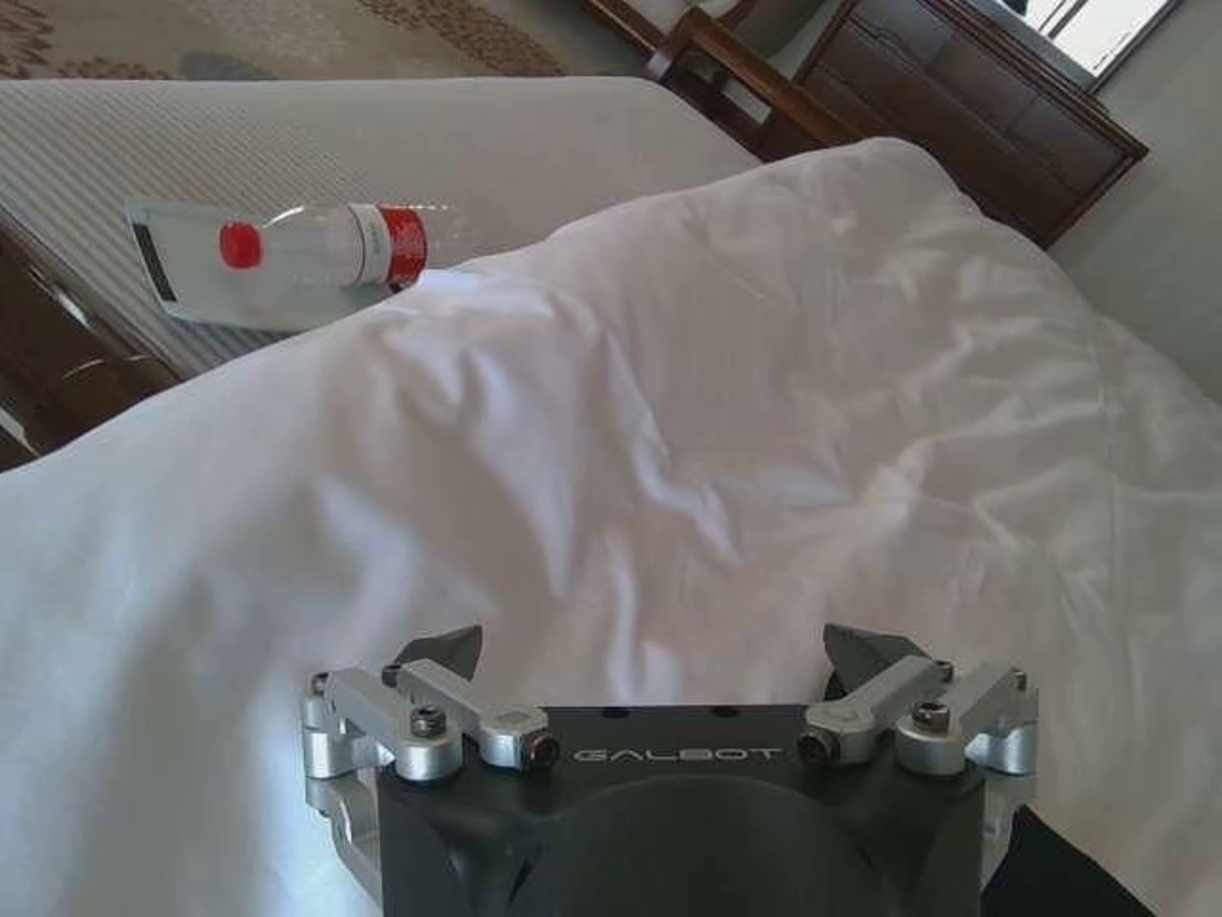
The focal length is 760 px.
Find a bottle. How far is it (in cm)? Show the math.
Location: (346, 243)
Edge pixels: (220, 245), (468, 245)
Apparent span = 468 - 220 = 248 px
Physical span ≈ 20.2 cm
Distance from the camera = focal length * physical span / apparent span = 760 * 20.2 / 248 = 61.9 cm
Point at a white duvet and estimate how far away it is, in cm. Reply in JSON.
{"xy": [783, 400], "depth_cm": 49.9}
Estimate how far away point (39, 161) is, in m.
0.54
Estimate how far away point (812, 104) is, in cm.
157.5
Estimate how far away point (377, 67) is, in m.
1.98
